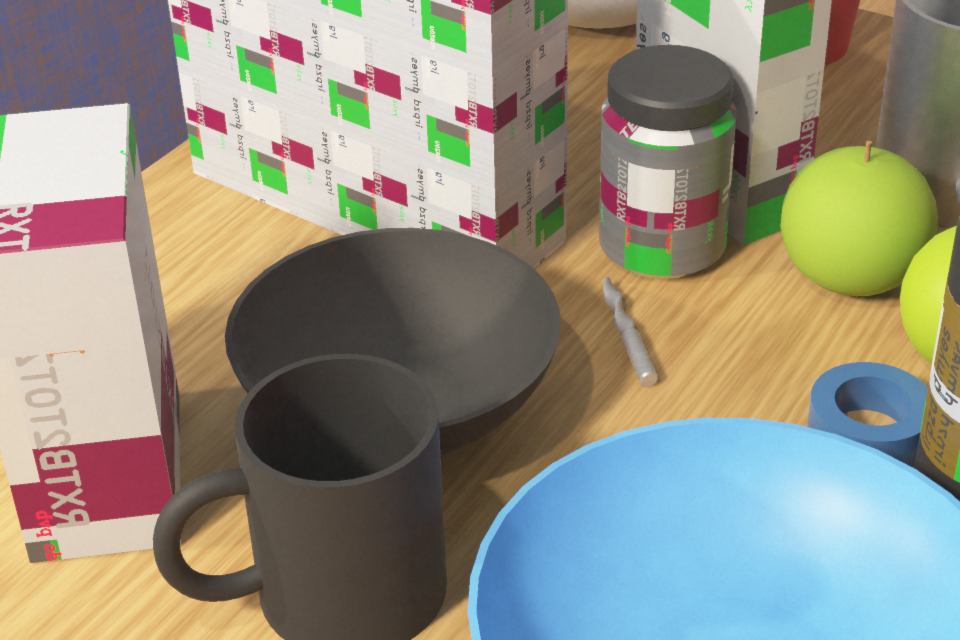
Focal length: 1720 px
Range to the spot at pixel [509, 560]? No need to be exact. The scene depth at the spot at pixel [509, 560] is 64 cm.
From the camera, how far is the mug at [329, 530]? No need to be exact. The picture puts the mug at [329, 530] at a depth of 61 cm.
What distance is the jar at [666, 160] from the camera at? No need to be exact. The distance between the lens and the jar at [666, 160] is 78 cm.
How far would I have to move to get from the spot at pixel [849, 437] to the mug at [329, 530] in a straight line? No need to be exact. In the real scene, the spot at pixel [849, 437] and the mug at [329, 530] are separated by 23 cm, point to point.
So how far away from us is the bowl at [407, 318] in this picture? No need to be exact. The distance between the camera and the bowl at [407, 318] comes out to 79 cm.
